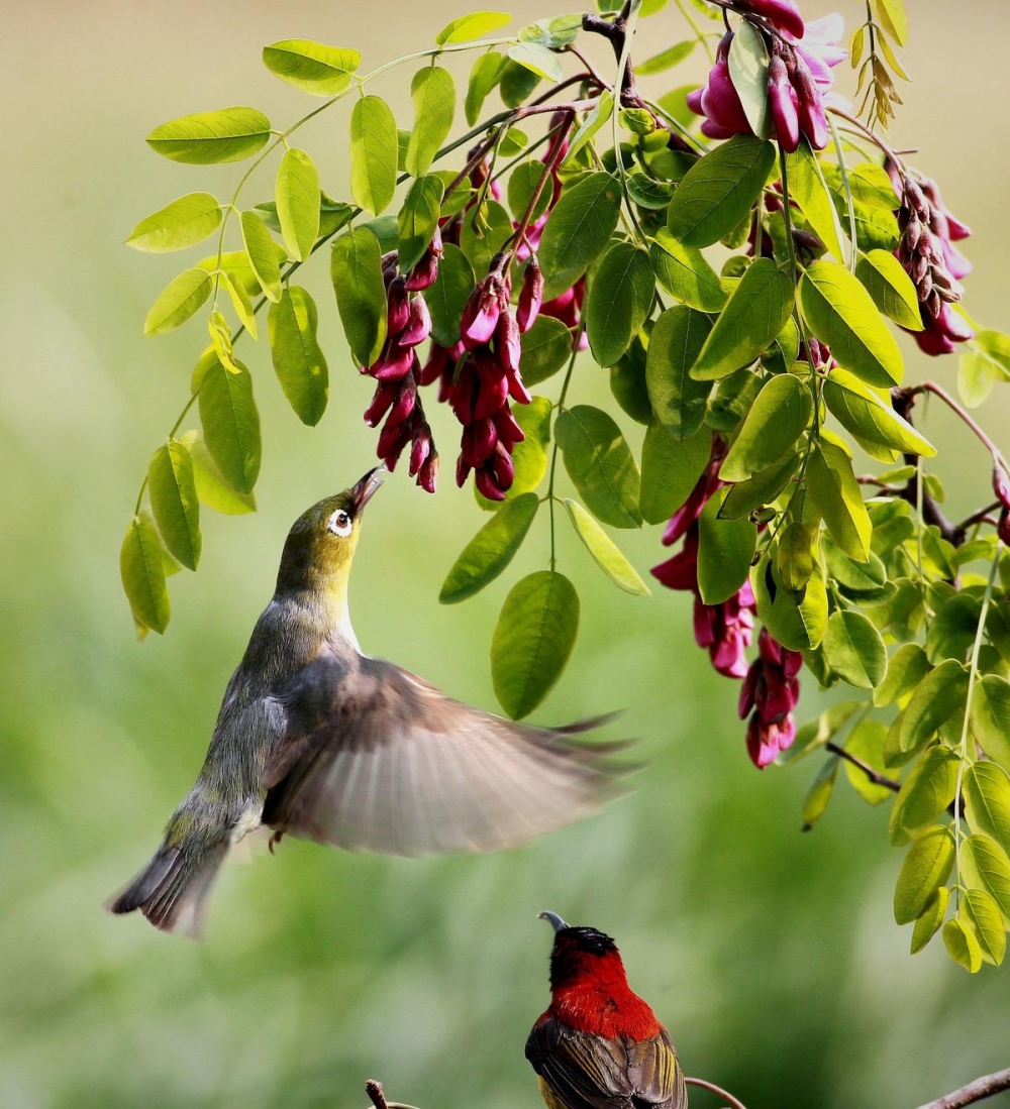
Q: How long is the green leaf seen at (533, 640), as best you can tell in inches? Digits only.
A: 1.3
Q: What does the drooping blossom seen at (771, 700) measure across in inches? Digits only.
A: 0.5
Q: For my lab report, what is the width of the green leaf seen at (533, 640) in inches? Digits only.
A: 0.7
